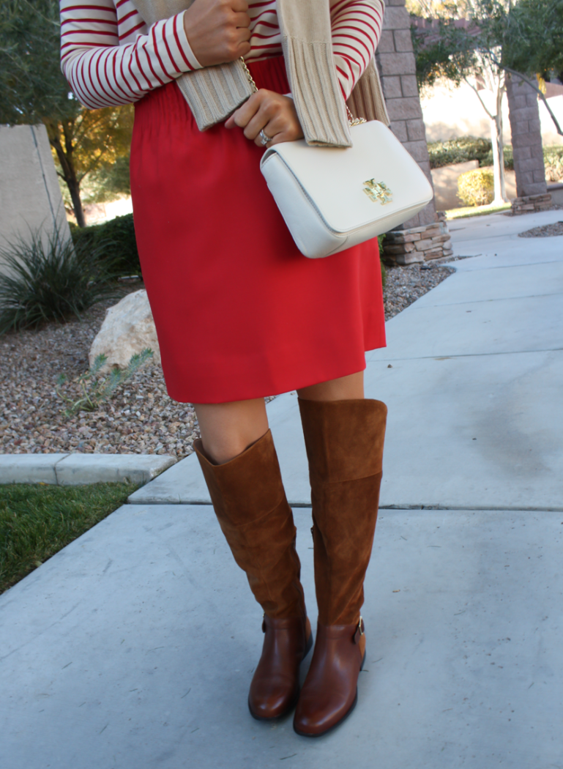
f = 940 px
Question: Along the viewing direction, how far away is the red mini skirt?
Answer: ~1.31 metres

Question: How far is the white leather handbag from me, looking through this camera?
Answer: ~1.26 metres

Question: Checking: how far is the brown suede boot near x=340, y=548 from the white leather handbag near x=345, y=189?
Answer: ~0.54 metres

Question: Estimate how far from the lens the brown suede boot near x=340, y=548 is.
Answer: ~1.44 metres

